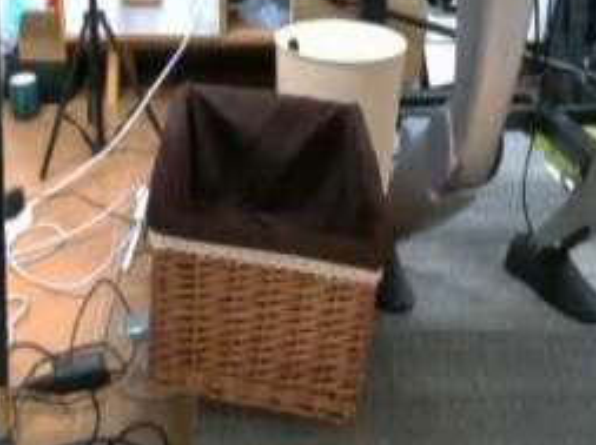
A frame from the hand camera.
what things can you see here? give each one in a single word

basket, bin, cables, tripod, adapter, carpet

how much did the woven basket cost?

i can't tell its price from the photo.

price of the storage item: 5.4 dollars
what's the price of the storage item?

5.4 dollars

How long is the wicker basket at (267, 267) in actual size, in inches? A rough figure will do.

12 in

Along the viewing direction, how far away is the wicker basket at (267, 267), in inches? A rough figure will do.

38 in

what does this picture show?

a wicker basket with a dark brown cloth lining stands on the floor in front of a cream-colored bin, with a tripod and tangled cables off to the left.

